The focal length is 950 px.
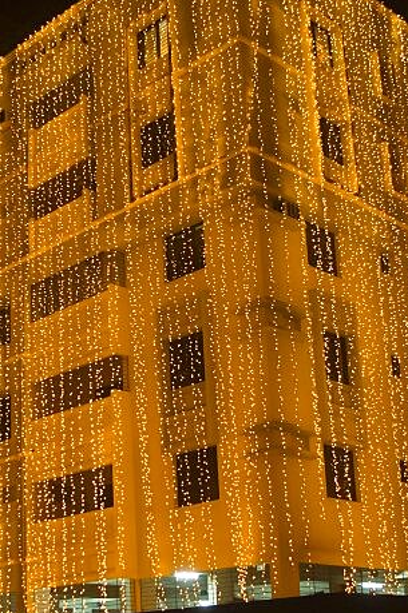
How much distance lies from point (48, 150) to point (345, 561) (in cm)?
1638

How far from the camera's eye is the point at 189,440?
83.0 feet

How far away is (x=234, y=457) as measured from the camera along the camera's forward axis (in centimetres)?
2401

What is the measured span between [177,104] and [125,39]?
3857mm

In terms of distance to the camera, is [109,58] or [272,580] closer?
[272,580]

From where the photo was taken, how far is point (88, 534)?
2611 centimetres

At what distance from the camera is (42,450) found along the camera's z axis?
28407 mm

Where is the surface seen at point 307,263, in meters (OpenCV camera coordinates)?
(2.76, -1.11, 26.44)

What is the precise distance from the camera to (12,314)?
1226 inches

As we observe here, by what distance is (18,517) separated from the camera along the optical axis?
2890cm

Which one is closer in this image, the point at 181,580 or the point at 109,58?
the point at 181,580

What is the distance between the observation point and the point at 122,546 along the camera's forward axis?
25144 mm

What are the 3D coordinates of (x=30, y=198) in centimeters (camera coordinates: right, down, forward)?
(-572, -353, 3173)

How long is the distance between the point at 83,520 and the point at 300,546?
22.1ft

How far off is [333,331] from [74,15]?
14.0 meters

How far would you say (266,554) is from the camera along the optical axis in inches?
889

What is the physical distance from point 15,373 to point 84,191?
6.13 meters

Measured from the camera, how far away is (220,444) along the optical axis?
24.5 m

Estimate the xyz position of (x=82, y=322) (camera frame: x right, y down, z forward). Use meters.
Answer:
(-3.61, 0.47, 28.30)

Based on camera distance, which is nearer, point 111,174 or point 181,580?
point 181,580

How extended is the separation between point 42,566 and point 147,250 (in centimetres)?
975
